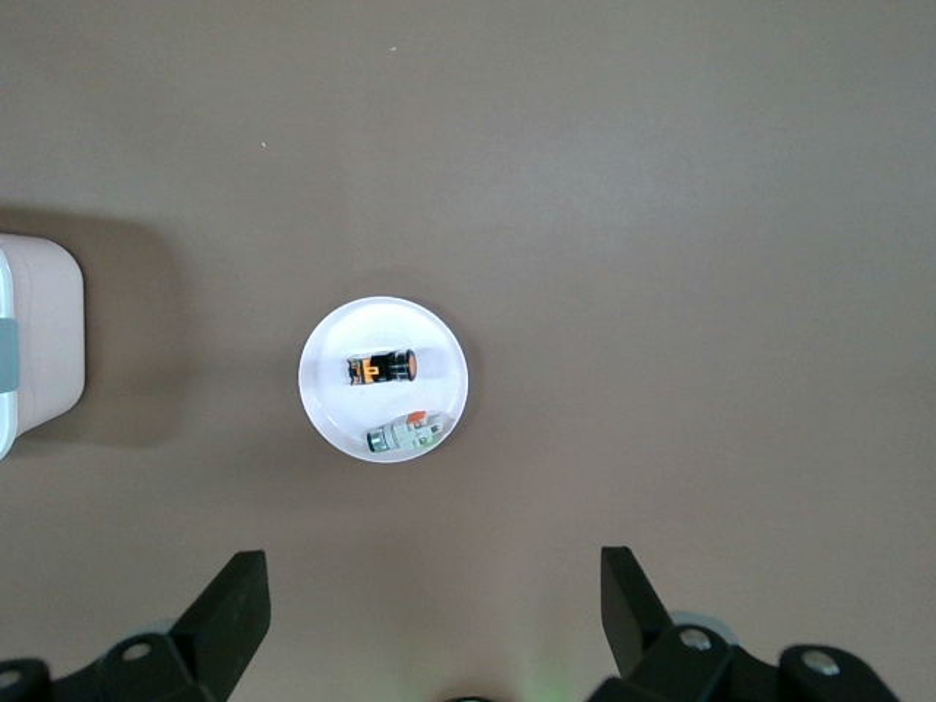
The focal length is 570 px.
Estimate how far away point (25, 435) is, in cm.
65.0
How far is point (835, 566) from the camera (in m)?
0.66
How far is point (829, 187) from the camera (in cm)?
59.0
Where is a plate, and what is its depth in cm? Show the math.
Pixel: (372, 325)
Edges: (299, 380), (467, 380)
Apparent size = 467 - 299 = 168 px
Physical size ≈ 18.3 cm
Distance from the camera = focal length * physical size / apparent size = 570 * 18.3 / 168 = 62.1 cm
